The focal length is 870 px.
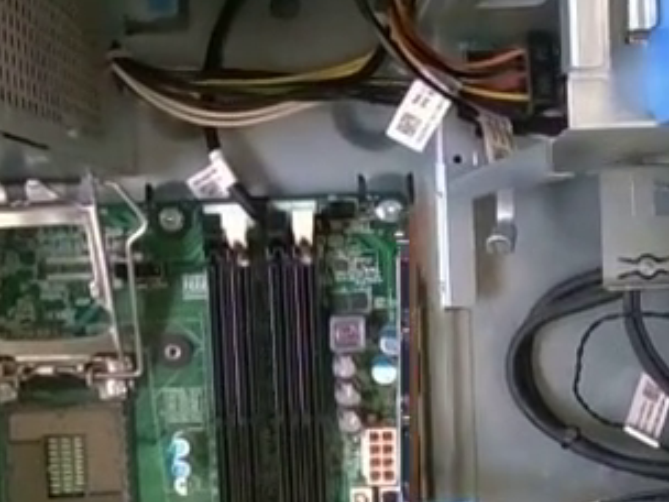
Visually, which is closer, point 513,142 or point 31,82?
point 31,82

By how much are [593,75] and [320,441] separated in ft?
0.57

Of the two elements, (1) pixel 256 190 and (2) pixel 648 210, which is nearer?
(2) pixel 648 210

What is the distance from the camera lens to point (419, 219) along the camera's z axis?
298mm

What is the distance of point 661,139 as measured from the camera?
0.16 m

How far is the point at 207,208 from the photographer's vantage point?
11.30 inches

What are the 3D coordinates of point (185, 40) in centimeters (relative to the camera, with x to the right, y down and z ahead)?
(-5.0, -7.1, 29.7)

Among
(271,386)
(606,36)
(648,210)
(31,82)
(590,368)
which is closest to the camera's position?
(606,36)

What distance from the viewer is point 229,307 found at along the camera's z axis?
28.4 cm

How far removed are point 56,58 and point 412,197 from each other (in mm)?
127

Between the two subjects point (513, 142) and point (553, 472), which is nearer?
point (513, 142)

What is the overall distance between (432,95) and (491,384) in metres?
0.11

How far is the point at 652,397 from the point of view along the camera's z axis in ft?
0.98

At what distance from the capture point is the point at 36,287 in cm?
28.9

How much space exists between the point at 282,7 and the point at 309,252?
85 mm

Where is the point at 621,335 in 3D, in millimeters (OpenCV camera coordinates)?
(102, 30, 306)

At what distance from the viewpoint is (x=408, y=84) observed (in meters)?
0.29

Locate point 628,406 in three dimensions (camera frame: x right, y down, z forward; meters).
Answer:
(0.104, 0.055, 0.303)

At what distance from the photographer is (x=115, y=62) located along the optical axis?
0.895ft

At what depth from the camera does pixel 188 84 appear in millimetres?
281

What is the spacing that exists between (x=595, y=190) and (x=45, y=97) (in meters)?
0.19

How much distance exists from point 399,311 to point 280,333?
3.9cm

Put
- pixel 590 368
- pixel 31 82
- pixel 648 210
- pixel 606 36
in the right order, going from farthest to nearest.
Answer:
pixel 590 368
pixel 648 210
pixel 31 82
pixel 606 36
